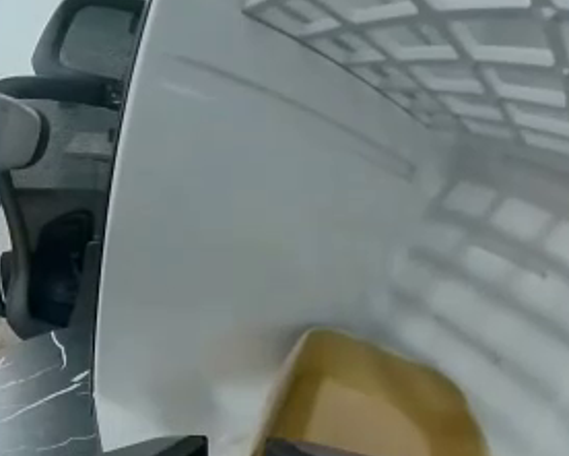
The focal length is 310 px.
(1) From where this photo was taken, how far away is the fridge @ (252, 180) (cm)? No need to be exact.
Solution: 15 cm
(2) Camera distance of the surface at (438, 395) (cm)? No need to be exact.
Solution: 18 cm
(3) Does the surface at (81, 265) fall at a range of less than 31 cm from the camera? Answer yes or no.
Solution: No
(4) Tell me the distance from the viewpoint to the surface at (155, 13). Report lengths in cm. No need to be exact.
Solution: 11 cm
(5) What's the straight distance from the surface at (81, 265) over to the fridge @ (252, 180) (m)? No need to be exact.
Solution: 0.70 m
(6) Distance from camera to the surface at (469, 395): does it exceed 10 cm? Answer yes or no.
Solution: Yes
